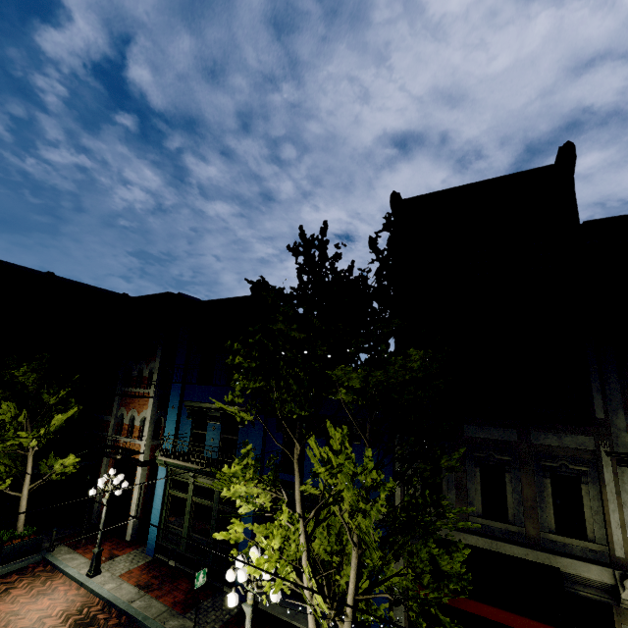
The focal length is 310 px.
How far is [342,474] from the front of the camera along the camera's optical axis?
589 cm

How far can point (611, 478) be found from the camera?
24.4 ft

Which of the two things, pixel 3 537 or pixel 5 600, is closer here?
pixel 5 600

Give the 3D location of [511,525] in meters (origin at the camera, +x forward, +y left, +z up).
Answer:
(8.20, -5.17, -5.52)

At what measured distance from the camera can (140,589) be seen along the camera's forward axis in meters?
11.2

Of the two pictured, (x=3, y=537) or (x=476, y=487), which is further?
(x=3, y=537)

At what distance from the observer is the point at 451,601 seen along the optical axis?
702 cm

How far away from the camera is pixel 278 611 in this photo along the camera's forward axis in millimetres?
10359

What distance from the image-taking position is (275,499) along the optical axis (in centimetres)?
1135

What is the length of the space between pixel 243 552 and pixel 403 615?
519cm

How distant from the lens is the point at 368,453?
6012 mm

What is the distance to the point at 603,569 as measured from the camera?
708cm

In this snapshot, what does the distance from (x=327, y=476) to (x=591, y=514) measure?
6854 millimetres

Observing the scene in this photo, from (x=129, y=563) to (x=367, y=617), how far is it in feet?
36.7

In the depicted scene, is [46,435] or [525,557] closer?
[525,557]

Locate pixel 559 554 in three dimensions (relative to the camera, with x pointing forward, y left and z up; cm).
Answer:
(754, -590, -578)

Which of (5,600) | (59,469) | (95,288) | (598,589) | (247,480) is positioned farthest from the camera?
(95,288)

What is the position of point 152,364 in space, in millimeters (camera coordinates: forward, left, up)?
(16719, 8594, -2691)

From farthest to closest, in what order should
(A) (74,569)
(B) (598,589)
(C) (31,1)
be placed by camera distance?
(C) (31,1), (A) (74,569), (B) (598,589)

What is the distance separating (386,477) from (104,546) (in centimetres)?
1338

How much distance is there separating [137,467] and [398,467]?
13114 millimetres

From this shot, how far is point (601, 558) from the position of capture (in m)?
7.35

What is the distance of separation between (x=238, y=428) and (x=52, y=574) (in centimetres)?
862
